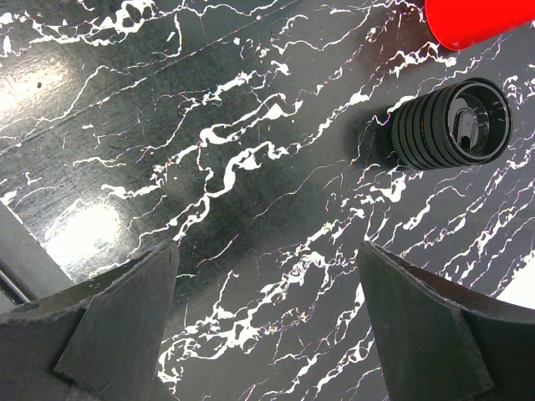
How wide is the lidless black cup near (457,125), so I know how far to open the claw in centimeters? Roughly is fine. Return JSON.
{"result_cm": 9}
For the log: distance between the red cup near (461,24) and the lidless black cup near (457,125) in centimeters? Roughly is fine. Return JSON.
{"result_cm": 15}
